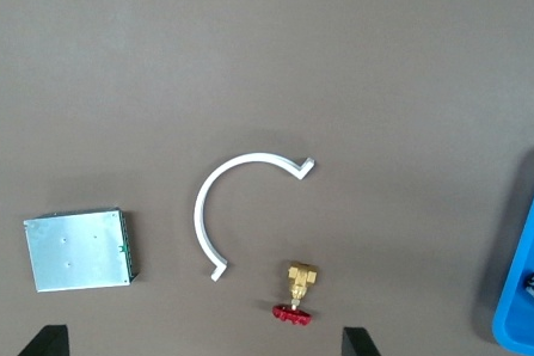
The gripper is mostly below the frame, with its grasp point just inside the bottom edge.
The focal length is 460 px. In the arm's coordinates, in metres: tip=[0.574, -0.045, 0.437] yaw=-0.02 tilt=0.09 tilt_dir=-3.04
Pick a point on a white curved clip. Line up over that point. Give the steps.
White curved clip: at (258, 157)
Going straight down, the gripper lands at: (256, 191)
Offset right in the picture ≈ 0.004 m
Offset up in the picture ≈ 0.045 m
Picture right, in the arm's axes = (cos(yaw), sin(yaw)) = (cos(-0.02), sin(-0.02)) = (1.000, -0.020)
Picture up, in the arm's axes = (-sin(yaw), cos(yaw)) = (0.020, 1.000)
Move = offset right * picture right + offset up * picture up = 0.004 * (1.000, -0.020) + 0.045 * (0.020, 1.000) = (0.005, 0.045) m
Goal = tip + move = (0.574, -0.045) + (0.005, 0.045) = (0.579, 0.000) m
Length of the move = sqrt(0.005^2 + 0.045^2) = 0.045 m
Lined up before the move (within 0.02 m)? 0.045 >= 0.02, so no
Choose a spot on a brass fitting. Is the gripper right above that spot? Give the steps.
Brass fitting: at (304, 274)
Going straight down, the gripper lands at: (256, 191)
Offset right in the picture ≈ 0.059 m
Offset up in the picture ≈ -0.102 m
Picture right, in the arm's axes = (cos(yaw), sin(yaw)) = (cos(-0.02), sin(-0.02)) = (1.000, -0.020)
Picture up, in the arm's axes = (-sin(yaw), cos(yaw)) = (0.020, 1.000)
Move = offset right * picture right + offset up * picture up = 0.059 * (1.000, -0.020) + (-0.102) * (0.020, 1.000) = (0.057, -0.103) m
Goal = tip + move = (0.574, -0.045) + (0.057, -0.103) = (0.631, -0.148) m
Length of the move = sqrt(0.057^2 + (-0.103)^2) = 0.118 m
Lined up (within 0.02 m)? 0.118 >= 0.02, so no
